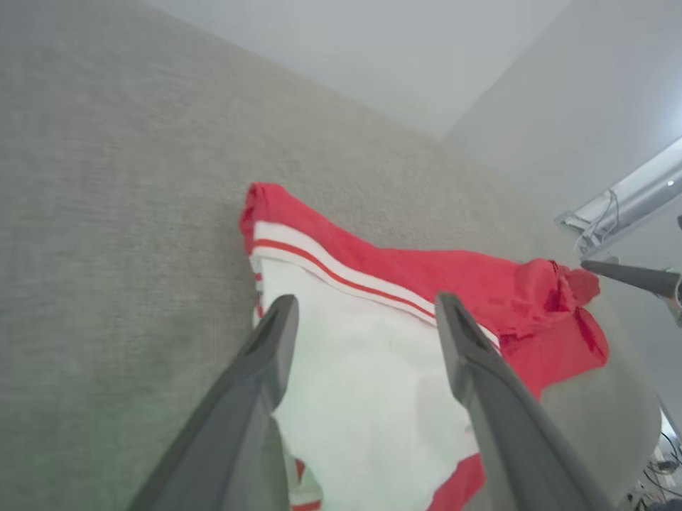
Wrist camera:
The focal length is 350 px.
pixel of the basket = not in the image
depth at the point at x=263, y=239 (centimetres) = 19.2
